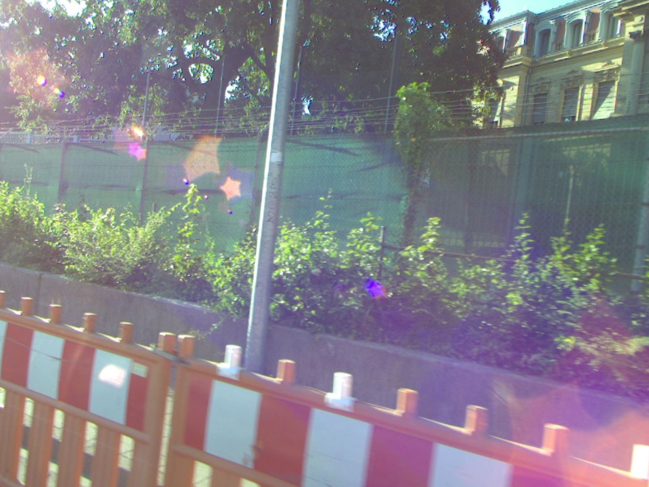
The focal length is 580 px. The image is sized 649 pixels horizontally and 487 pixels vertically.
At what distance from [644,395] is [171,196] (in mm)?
7025

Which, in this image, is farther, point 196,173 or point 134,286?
point 196,173

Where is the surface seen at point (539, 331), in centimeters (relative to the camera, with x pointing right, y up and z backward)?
(171, -68, -476)

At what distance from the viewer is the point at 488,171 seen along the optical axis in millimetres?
6529

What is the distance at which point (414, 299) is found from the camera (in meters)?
5.15

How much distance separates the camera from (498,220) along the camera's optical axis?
6432 millimetres

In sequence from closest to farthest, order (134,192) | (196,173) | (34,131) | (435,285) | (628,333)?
1. (628,333)
2. (435,285)
3. (196,173)
4. (134,192)
5. (34,131)

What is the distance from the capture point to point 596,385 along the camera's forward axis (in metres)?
4.21

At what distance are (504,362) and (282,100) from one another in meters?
2.76

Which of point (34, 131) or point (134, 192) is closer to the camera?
point (134, 192)

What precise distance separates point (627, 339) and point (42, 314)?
237 inches

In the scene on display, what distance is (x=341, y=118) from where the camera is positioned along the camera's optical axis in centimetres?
748

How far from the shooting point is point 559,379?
4.33 metres

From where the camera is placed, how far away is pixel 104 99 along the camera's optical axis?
77.4 ft

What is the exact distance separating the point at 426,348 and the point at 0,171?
35.0ft

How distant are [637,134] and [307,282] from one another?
3.51m

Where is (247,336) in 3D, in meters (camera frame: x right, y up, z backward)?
(-0.73, -0.83, -5.32)

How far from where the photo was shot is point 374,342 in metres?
4.96

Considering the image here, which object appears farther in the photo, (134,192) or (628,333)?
(134,192)

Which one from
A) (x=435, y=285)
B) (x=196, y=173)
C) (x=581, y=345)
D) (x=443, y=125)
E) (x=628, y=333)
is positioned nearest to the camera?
(x=581, y=345)

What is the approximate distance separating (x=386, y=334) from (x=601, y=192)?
2691 mm

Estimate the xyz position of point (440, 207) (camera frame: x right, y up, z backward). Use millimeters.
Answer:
(1325, 401, -6796)

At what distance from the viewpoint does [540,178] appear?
628 centimetres
